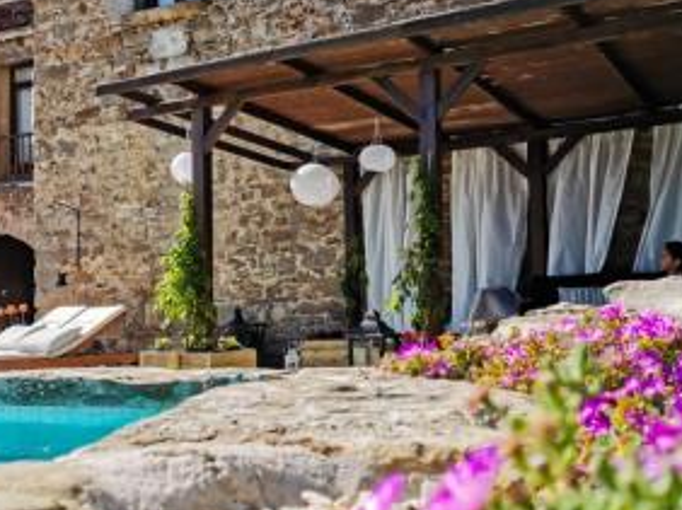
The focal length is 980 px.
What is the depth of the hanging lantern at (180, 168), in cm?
870.3
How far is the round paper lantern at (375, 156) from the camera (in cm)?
873.4
